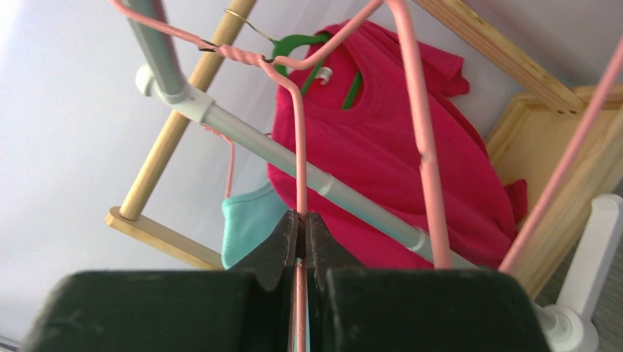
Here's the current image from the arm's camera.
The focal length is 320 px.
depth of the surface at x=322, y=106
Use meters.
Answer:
0.440 meters
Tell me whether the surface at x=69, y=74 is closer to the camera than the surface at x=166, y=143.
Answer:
No
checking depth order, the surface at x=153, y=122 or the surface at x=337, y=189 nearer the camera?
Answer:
The surface at x=337, y=189
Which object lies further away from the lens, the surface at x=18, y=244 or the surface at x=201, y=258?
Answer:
The surface at x=18, y=244
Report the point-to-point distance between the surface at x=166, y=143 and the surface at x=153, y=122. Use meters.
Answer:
0.170 meters
